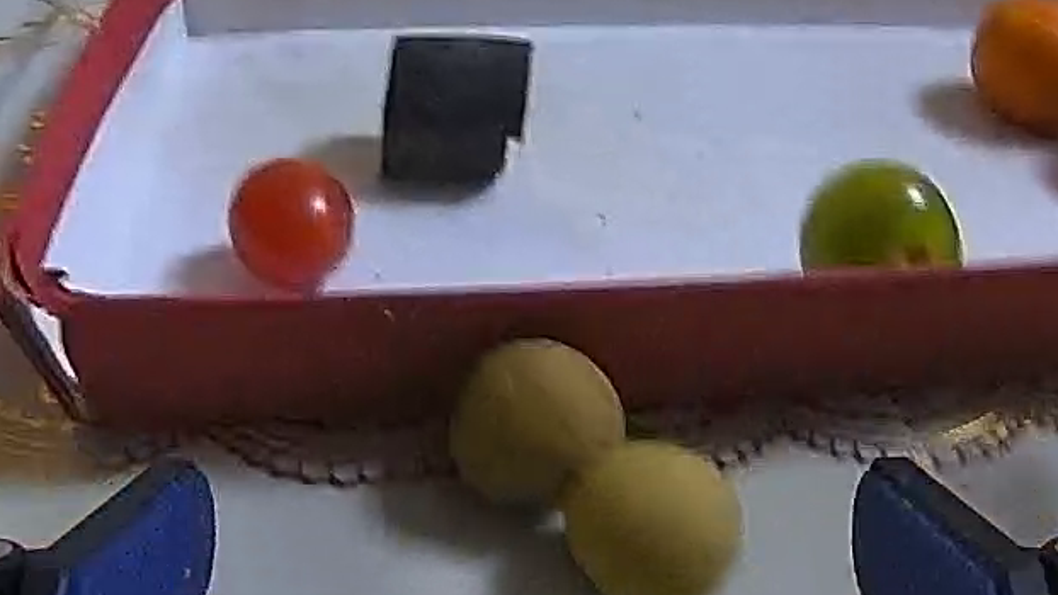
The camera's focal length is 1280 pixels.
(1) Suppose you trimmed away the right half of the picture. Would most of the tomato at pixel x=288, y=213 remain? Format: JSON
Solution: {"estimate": "yes"}
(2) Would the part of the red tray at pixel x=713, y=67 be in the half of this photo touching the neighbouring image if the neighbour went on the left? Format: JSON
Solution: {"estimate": "no"}
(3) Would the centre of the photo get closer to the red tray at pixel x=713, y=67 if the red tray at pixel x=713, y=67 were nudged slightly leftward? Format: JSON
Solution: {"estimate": "yes"}
